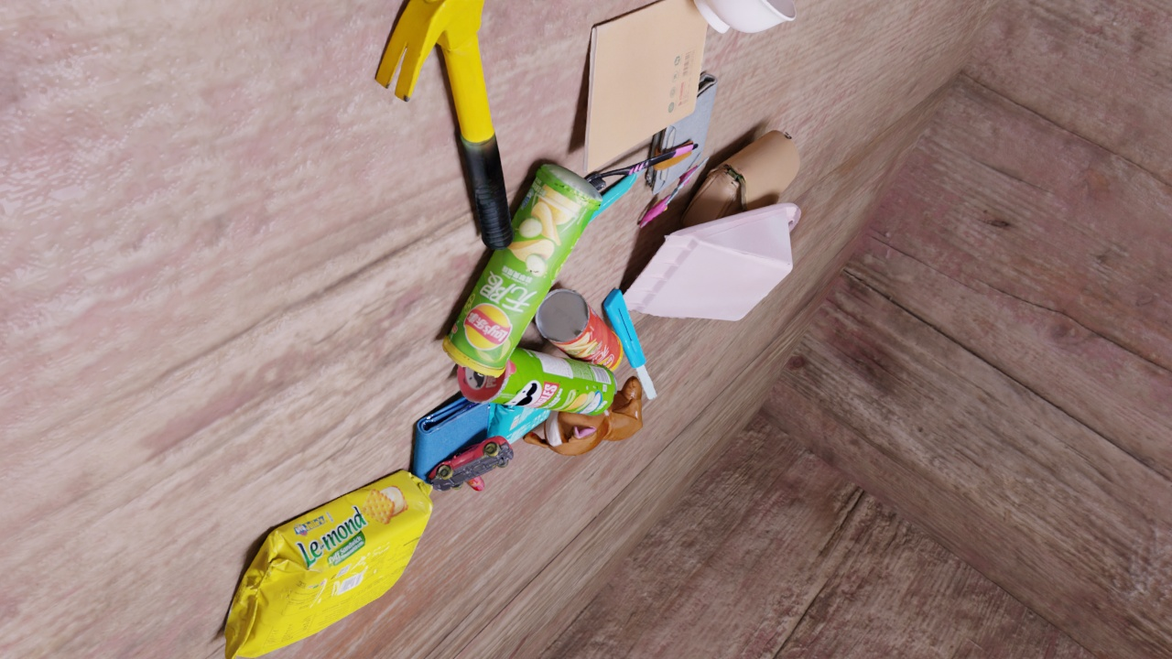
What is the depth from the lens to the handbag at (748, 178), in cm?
127.1
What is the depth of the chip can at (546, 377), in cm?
101.4
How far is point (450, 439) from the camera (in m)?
0.995
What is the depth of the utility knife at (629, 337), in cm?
126.9
